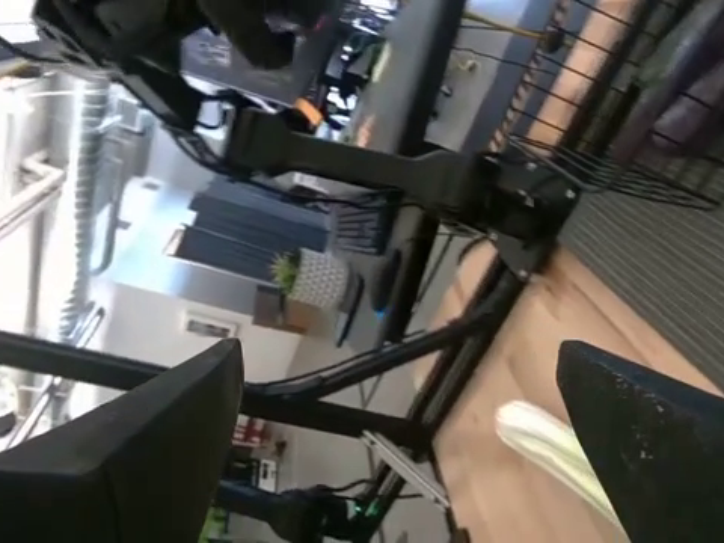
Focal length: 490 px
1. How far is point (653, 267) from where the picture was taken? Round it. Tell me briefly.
About 44 cm from the camera.
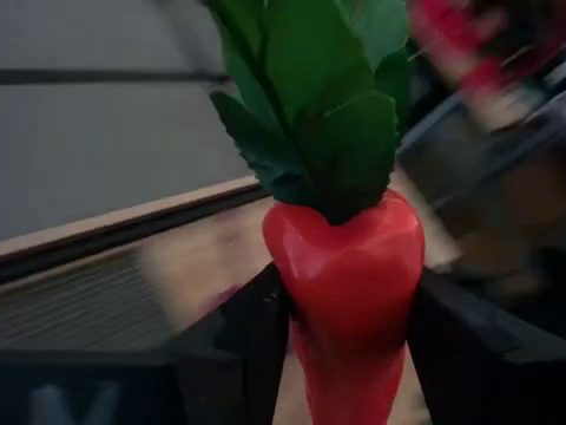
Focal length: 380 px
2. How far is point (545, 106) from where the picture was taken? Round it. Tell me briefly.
About 199 cm from the camera.
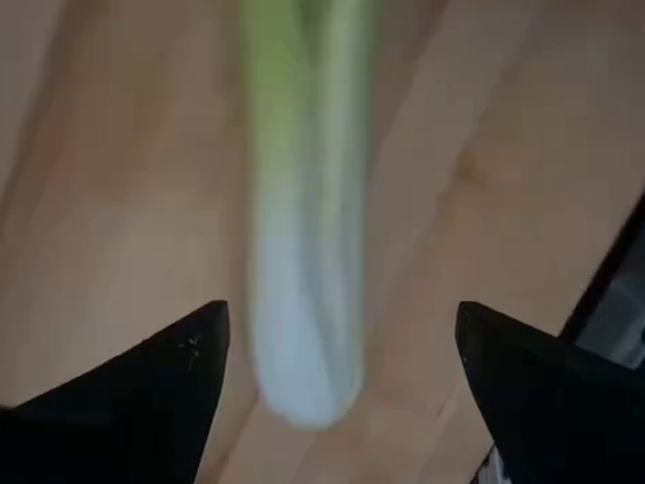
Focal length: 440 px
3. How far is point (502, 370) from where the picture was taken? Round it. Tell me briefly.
About 9 cm from the camera.
